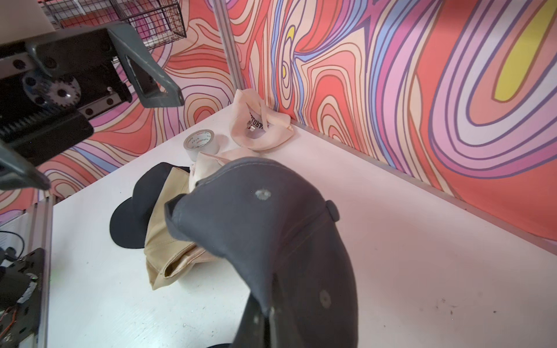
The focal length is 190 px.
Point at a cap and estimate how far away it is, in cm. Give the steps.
Pixel: (138, 208)
Edges: (121, 246), (154, 166)
Apparent size = √((154 − 121)² + (246 − 166)²) = 87 px
True size ≈ 18.9 cm
Distance = focal length × true size ÷ apparent size = 190 × 18.9 ÷ 87 = 41.3 cm
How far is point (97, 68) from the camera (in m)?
0.179
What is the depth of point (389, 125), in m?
0.454
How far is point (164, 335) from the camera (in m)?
0.320
